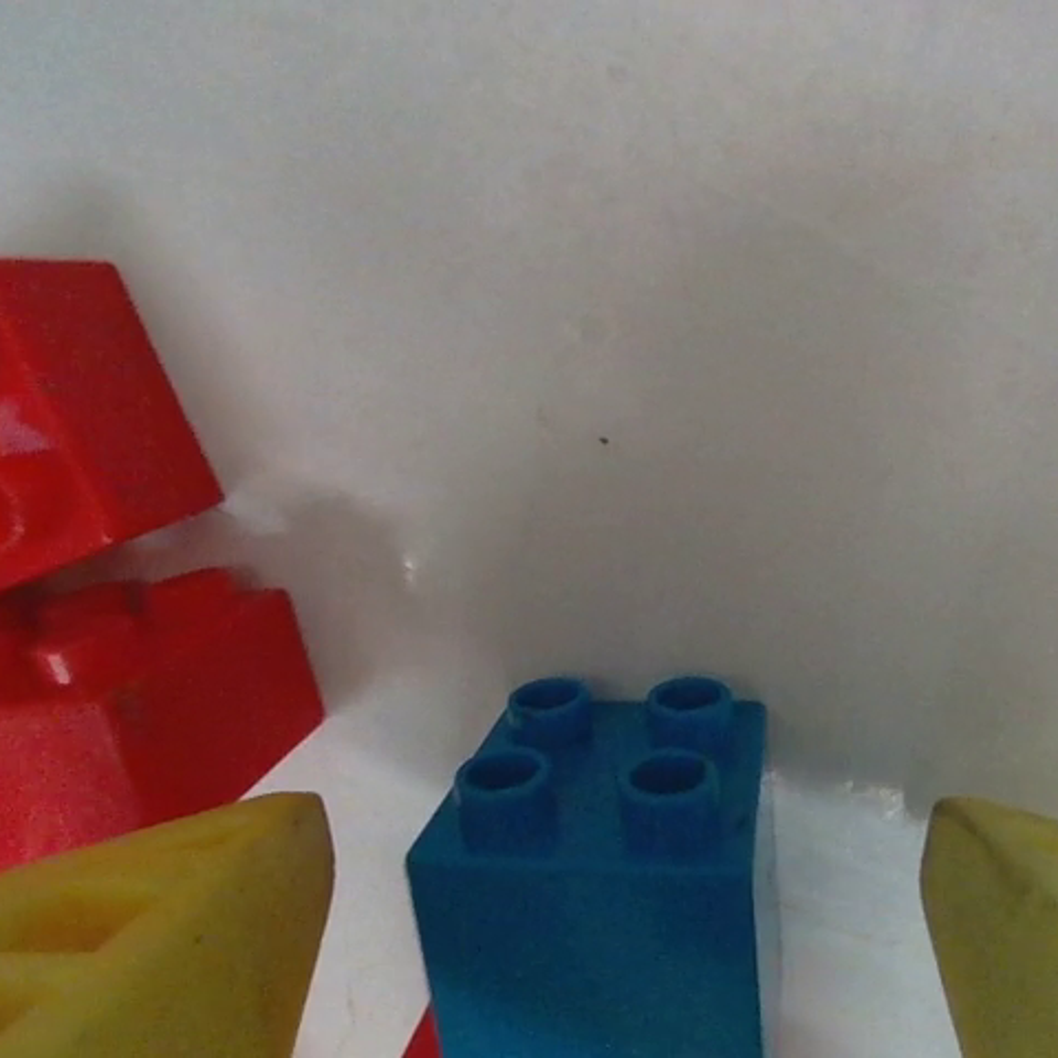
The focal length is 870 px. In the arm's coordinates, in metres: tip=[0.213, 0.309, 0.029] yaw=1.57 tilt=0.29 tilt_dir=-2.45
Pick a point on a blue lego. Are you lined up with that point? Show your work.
Blue lego: pixel (591, 869)
Going straight down, the gripper lands at: (632, 838)
Offset right in the image ≈ 0.000 m
Offset up in the image ≈ 0.009 m (measured parallel to the ground, though from here the point appears below the landing spot)
Image right, in the arm's axes = (cos(yaw), sin(yaw)) = (cos(1.57), sin(1.57)) = (0.001, 1.000)
Image up, in the arm's axes = (-sin(yaw), cos(yaw)) = (-1.000, 0.001)
Move = offset right × image right + offset up × image up = 0.000 × (0.001, 1.000) + 0.009 × (-1.000, 0.001) = (-0.009, 0.000) m
New position = tip + move = (0.213, 0.309) + (-0.009, 0.000) = (0.204, 0.309) m
Distance to move = √((-0.009)² + 0.000²) = 0.009 m
Lined up (within 0.02 m)? 0.009 < 0.02, so yes
